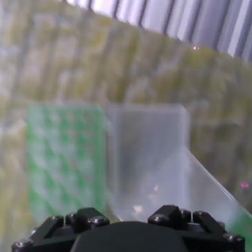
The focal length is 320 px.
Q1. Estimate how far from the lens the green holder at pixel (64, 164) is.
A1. 47.9 centimetres

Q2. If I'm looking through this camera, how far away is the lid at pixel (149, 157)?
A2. 44.6 centimetres

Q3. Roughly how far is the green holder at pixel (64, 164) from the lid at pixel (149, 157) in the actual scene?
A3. 13.1 centimetres

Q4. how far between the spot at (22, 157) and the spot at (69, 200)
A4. 9.6 centimetres

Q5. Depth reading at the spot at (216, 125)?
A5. 46.6 centimetres

